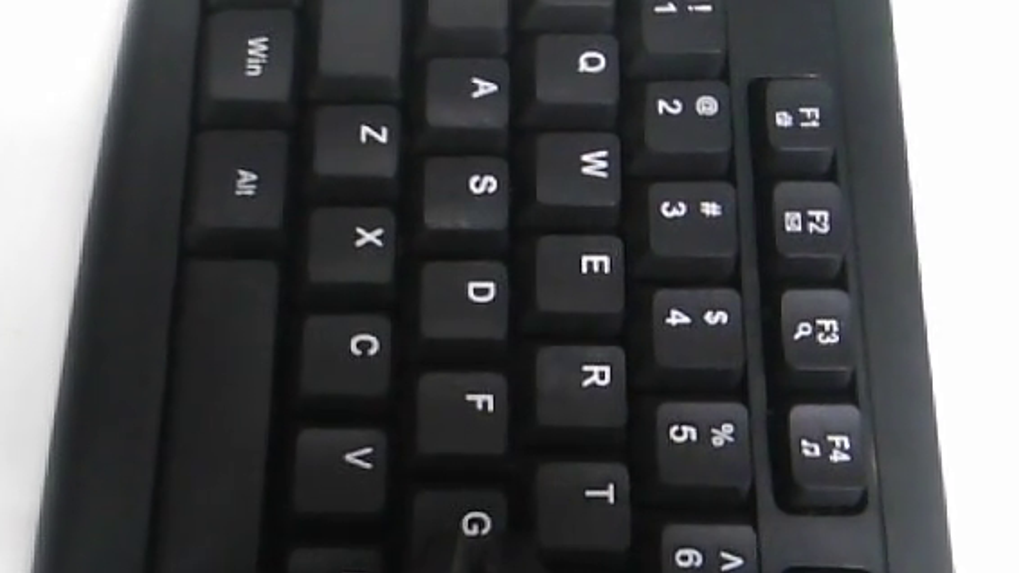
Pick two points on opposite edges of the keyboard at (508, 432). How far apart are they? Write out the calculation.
Actual size ≈ 14.4 cm
Opposite edges: (56, 432), (935, 432)
Apparent size = 935 − 56 = 879 px
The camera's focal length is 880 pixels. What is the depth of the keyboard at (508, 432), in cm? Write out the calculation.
Distance from the camera = focal length × actual size ÷ apparent size = 880 × 14.4 ÷ 879 = 14.4 cm
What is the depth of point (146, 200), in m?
0.155
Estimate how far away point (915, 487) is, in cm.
14.1
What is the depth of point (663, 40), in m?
0.156
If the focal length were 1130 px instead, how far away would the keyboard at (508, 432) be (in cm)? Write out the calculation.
Distance from the camera = focal length × actual size ÷ apparent size = 1130 × 14.4 ÷ 879 = 18.5 cm
